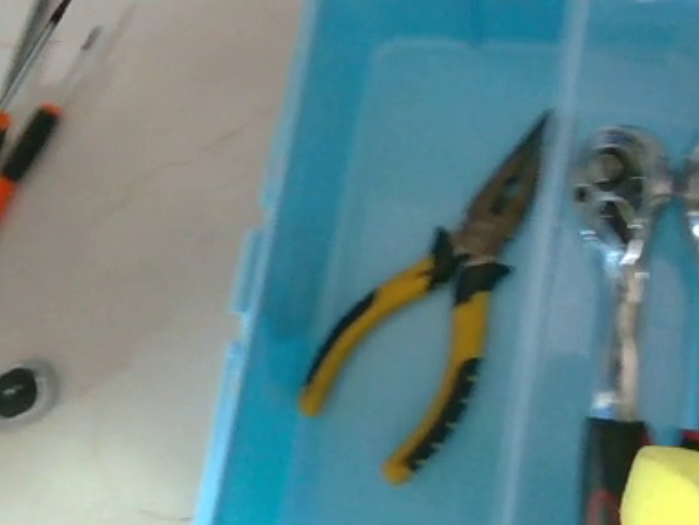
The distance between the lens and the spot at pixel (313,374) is 304 mm.
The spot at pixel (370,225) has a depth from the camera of 321 mm.
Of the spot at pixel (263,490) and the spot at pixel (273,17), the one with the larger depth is the spot at pixel (273,17).
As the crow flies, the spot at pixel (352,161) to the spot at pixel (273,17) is 90 mm.
